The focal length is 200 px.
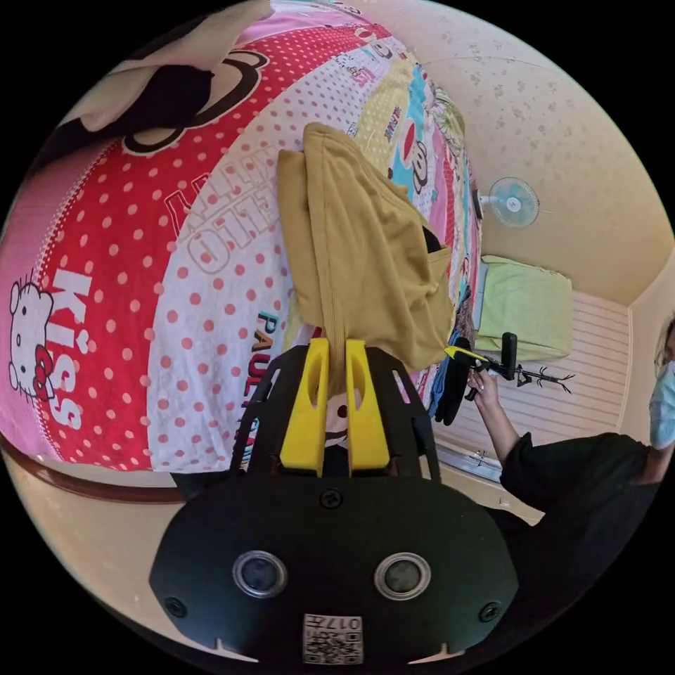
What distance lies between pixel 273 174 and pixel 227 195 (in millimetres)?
53

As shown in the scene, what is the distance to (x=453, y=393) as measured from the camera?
729 millimetres

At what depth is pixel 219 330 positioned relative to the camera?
0.475 feet

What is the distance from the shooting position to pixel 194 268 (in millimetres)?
120

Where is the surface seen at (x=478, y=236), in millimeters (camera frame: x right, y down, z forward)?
(1005, -790, 1106)

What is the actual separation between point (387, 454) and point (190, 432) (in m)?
0.17

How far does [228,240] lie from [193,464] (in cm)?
21.2

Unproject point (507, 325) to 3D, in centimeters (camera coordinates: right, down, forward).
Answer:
(180.6, -20.7, 168.8)

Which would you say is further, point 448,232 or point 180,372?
point 448,232

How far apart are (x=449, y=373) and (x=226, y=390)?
806 millimetres

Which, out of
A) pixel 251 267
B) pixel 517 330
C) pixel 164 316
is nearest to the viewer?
pixel 164 316

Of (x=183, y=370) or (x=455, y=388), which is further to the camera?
(x=455, y=388)

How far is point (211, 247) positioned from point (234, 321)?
6.4cm

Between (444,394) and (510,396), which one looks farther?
(510,396)

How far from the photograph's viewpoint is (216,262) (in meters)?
0.13

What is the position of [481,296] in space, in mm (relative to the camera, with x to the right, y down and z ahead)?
(1607, -553, 1876)

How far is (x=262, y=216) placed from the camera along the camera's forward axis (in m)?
0.15

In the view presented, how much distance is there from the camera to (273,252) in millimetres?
166

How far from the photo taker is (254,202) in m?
0.14

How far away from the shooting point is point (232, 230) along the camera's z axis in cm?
13.4

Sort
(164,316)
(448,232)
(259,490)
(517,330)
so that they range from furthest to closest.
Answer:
(517,330) > (448,232) > (164,316) > (259,490)

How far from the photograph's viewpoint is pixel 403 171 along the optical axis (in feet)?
1.07

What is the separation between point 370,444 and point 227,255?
0.546ft
